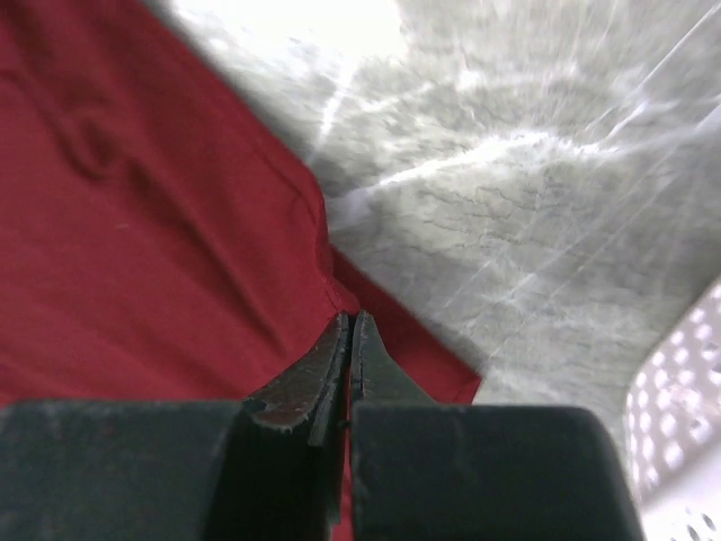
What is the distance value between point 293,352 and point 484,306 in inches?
3.83

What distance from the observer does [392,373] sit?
0.093m

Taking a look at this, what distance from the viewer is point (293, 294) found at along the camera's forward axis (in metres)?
0.215

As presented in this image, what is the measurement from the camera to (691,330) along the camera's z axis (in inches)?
6.29

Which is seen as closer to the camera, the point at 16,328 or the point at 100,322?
the point at 100,322

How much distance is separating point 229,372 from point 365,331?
0.520 feet

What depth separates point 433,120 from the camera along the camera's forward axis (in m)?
0.173

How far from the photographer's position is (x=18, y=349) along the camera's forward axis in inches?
11.49

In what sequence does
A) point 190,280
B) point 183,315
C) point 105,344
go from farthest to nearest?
point 105,344
point 183,315
point 190,280

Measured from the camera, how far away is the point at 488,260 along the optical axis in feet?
0.627

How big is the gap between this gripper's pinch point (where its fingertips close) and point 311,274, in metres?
0.065

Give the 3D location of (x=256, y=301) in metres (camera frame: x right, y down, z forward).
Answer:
(-0.055, 0.016, 0.216)

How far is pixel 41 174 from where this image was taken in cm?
22.8

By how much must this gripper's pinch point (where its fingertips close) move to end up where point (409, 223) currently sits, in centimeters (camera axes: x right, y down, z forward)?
(2.3, -3.8, 4.3)

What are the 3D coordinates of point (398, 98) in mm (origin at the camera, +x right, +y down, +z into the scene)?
(11, -66, 173)

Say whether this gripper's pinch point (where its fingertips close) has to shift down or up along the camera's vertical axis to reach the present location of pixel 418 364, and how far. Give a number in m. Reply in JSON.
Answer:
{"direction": "down", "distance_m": 0.028}

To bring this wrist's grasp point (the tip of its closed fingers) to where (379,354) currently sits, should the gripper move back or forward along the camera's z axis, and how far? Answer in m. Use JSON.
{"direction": "back", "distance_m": 0.044}

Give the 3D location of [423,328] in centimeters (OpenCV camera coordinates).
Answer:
(2.6, 2.9, 21.3)

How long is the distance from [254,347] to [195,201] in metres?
0.081

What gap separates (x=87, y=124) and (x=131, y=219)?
4.5cm

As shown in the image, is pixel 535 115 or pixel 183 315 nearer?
pixel 535 115

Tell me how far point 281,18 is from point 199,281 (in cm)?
12.3

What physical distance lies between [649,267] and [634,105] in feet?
0.209

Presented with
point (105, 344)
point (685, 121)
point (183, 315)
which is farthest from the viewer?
point (105, 344)

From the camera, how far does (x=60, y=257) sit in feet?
0.818

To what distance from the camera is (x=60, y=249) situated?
247 millimetres

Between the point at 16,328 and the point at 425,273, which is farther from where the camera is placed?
the point at 16,328
